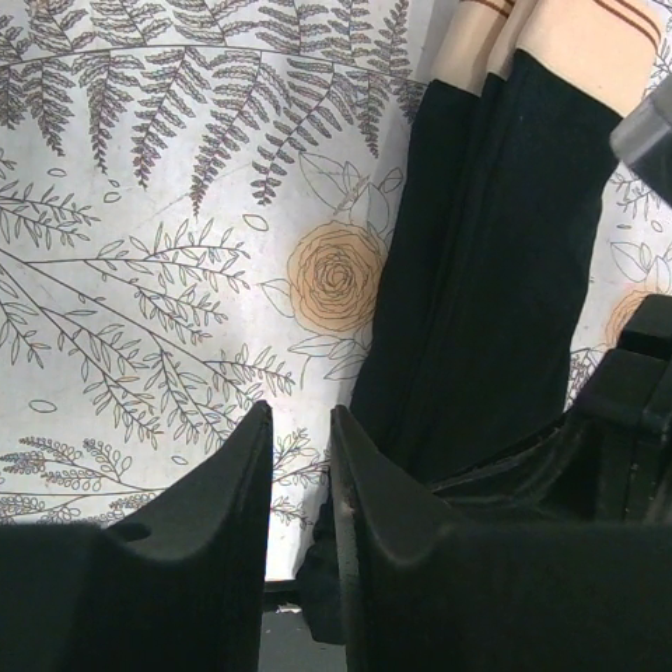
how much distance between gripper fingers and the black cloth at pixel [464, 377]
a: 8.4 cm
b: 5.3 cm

a

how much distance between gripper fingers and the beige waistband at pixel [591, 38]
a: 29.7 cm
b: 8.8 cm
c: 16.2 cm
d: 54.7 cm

c

